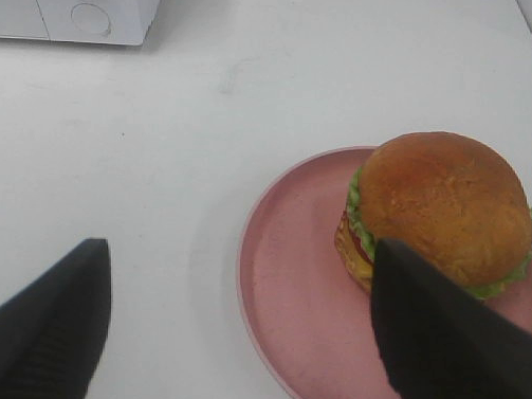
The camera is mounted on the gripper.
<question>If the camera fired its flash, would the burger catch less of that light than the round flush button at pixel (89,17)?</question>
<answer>No</answer>
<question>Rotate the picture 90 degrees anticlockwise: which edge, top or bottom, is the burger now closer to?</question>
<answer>Top</answer>
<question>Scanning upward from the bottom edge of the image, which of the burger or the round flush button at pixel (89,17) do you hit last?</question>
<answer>The round flush button</answer>
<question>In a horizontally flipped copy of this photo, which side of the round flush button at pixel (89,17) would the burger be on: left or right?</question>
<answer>Left</answer>
